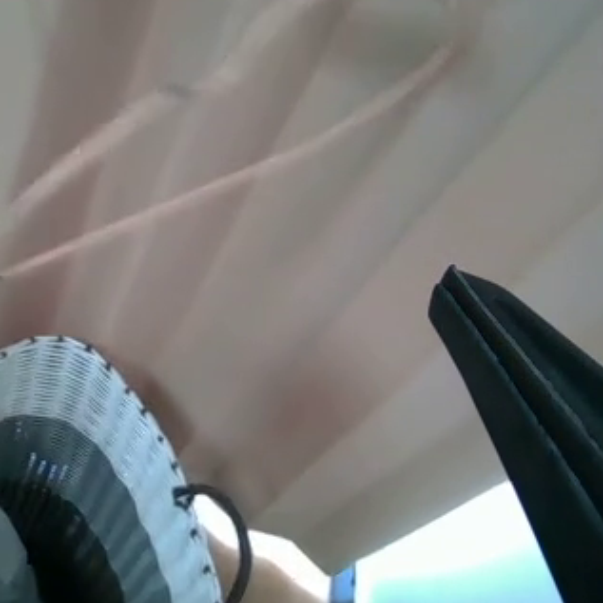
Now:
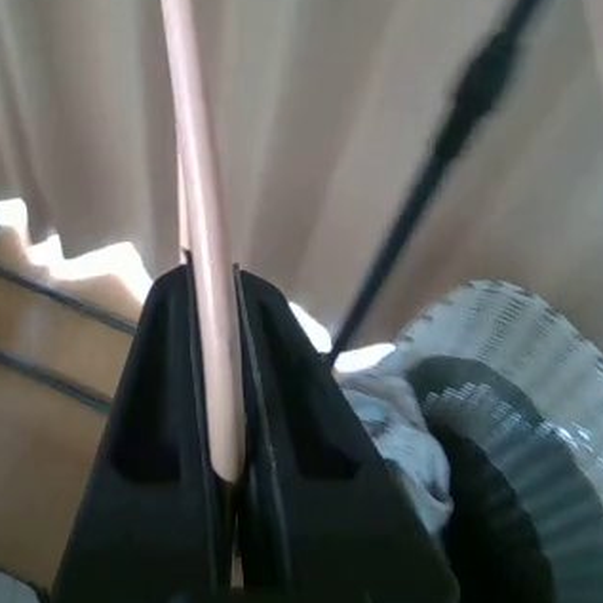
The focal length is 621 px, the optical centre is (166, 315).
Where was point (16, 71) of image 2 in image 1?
out of view
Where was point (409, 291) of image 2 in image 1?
hidden
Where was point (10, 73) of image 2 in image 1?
out of view
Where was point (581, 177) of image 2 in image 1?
[135, 241]
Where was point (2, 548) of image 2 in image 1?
out of view
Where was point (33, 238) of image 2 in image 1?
out of view
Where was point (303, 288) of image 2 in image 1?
out of view
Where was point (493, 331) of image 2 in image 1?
[71, 388]
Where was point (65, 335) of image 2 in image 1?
out of view
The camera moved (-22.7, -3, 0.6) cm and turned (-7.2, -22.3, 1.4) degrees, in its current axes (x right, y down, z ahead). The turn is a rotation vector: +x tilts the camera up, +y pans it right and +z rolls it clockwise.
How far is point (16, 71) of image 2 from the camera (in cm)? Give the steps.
Match in image 1: out of view, so can't triangulate
Depth by eye ~ 87.2 cm
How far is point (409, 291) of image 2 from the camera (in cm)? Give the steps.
Match in image 1: hidden, so can't triangulate
Depth by eye ~ 100.7 cm
